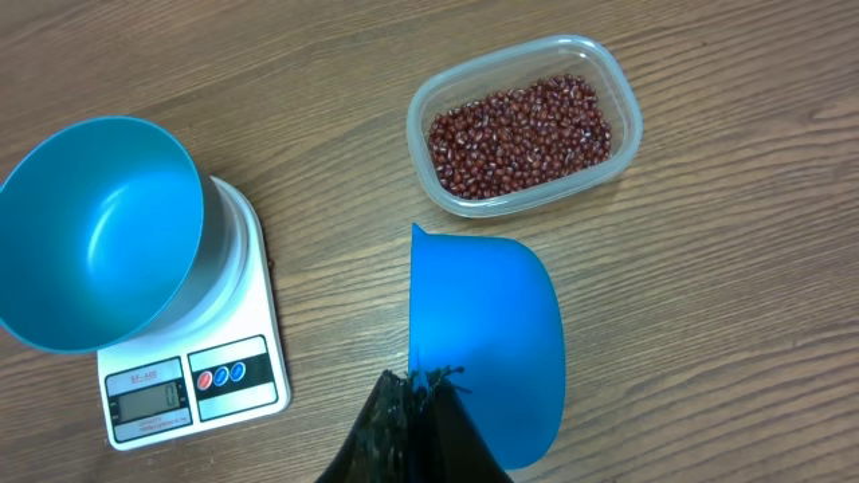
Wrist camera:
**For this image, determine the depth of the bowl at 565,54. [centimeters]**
32.8 centimeters

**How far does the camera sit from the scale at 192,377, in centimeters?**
34.9 centimeters

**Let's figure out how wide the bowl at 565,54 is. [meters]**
0.162 meters

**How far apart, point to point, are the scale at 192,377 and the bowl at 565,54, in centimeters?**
38.8 centimeters

